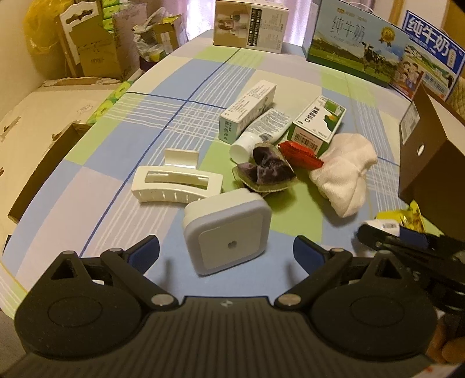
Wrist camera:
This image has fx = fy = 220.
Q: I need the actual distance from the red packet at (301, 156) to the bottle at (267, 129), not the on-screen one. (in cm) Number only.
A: 7.9
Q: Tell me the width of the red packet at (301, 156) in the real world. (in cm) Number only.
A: 2.4
